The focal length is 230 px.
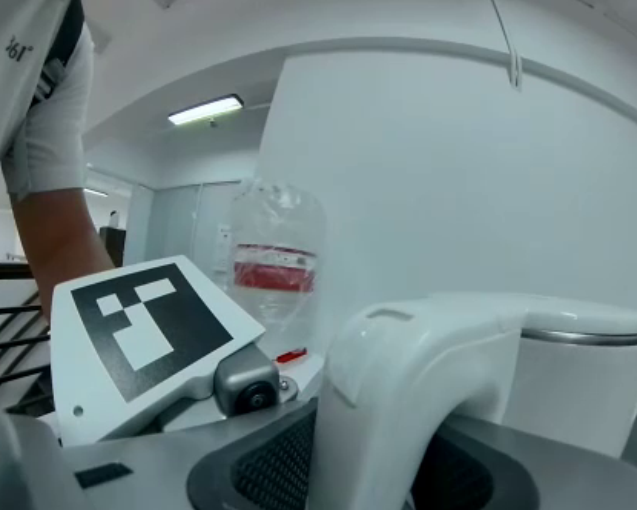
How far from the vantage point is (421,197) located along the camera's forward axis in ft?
2.384

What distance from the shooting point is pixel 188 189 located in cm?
377.7

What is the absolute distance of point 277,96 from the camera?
96.3 cm

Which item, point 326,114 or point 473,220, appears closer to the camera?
point 473,220

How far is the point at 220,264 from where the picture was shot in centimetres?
342.8

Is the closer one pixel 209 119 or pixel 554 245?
pixel 554 245

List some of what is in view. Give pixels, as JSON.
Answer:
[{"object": "thin metal band", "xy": [585, 337]}, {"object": "electric kettle", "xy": [582, 374]}]

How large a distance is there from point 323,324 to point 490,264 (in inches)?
23.99

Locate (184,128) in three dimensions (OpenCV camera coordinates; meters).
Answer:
(-2.287, -2.152, 3.599)

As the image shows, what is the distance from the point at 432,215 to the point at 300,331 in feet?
1.810

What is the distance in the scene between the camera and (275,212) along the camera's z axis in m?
0.546

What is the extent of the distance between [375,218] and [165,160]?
448.1 centimetres

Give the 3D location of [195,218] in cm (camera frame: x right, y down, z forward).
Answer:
(-198.0, -60.5, 366.0)

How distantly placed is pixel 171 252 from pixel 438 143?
424.8 centimetres

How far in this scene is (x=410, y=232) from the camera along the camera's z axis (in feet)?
2.380

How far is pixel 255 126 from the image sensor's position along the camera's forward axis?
10.593 feet

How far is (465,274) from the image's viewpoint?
655 millimetres

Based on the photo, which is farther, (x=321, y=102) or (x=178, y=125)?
(x=178, y=125)
